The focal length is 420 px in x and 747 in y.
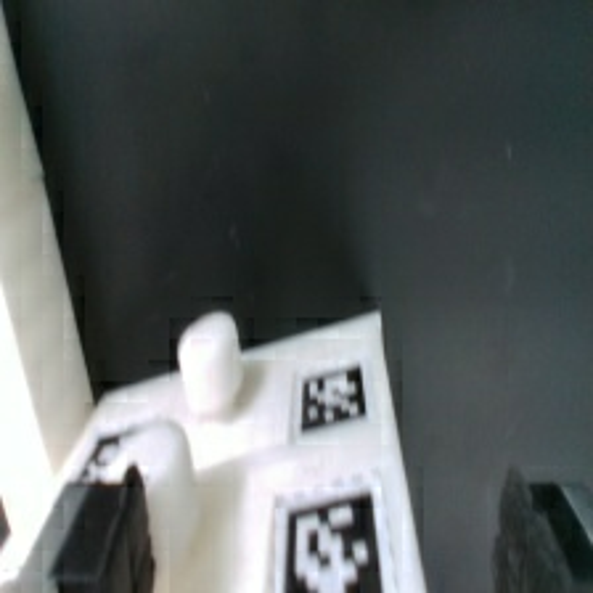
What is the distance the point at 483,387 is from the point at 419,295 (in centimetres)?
3.4

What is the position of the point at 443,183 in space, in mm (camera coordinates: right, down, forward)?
(50, -21, 148)

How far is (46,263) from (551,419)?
0.19m

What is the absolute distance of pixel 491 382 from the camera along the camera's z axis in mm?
162

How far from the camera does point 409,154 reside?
0.15 meters

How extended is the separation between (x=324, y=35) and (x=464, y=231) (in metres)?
0.06

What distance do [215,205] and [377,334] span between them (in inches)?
2.54

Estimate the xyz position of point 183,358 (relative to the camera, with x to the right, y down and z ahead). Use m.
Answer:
(-0.036, 0.011, 0.128)

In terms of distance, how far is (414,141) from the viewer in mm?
145

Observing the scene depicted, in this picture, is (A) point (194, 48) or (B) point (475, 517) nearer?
(A) point (194, 48)

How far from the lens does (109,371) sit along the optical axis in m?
0.17

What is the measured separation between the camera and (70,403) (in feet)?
0.51

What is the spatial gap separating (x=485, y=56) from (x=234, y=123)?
8.6 centimetres

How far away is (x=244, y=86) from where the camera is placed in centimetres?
14.5

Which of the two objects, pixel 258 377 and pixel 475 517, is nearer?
pixel 258 377

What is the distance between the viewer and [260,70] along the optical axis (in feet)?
0.47

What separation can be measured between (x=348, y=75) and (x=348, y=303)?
0.05m

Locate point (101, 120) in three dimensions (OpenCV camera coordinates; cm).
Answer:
(-7.1, -3.4, 14.9)

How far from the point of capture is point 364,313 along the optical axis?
0.521ft

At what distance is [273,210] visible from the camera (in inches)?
6.00
